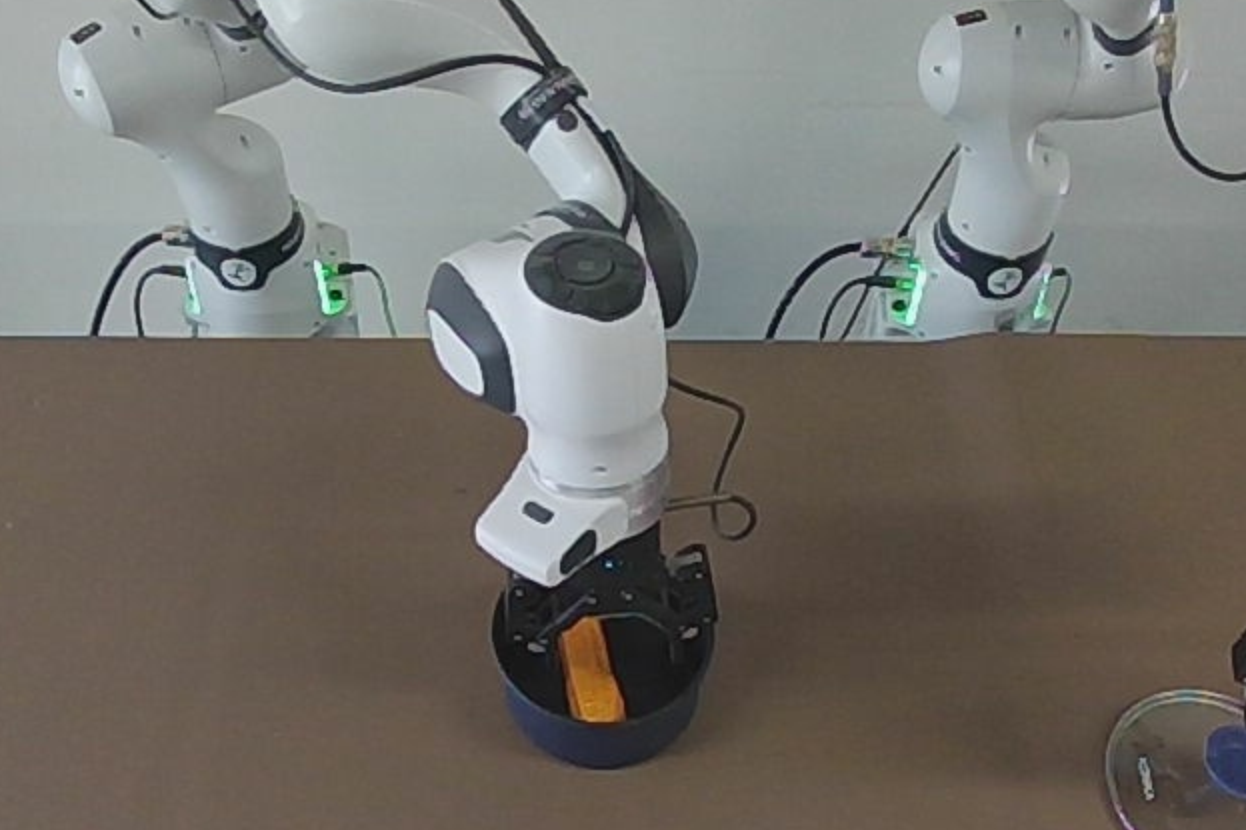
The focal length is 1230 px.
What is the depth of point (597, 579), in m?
0.804
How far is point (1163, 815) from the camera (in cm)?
94.4
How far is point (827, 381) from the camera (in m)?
1.221
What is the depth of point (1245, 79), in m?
1.738
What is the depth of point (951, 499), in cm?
113.1
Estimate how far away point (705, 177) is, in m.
1.851
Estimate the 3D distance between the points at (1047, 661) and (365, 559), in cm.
58.8
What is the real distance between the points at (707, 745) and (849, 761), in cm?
11.2
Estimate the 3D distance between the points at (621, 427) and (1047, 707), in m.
0.499
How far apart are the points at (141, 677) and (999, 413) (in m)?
0.818
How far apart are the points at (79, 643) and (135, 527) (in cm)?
12.6
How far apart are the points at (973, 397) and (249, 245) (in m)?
0.751
